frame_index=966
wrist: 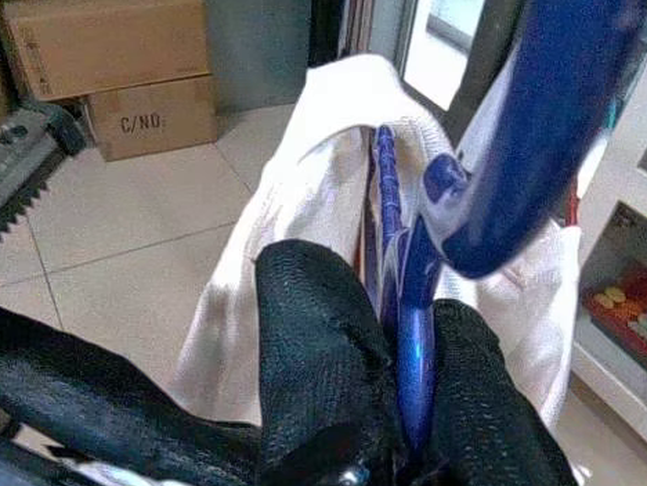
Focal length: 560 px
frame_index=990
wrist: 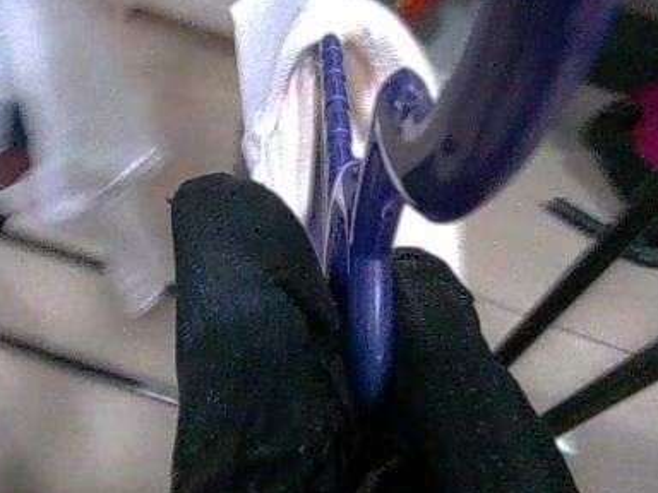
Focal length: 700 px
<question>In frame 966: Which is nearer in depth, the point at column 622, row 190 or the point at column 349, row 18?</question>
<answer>point at column 349, row 18</answer>
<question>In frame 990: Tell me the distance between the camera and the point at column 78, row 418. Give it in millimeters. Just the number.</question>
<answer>806</answer>
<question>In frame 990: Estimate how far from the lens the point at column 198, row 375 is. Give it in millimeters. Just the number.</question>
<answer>62</answer>
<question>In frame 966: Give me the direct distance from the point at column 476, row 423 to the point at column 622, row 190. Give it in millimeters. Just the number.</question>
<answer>913</answer>
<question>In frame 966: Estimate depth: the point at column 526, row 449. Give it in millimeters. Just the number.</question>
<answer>58</answer>
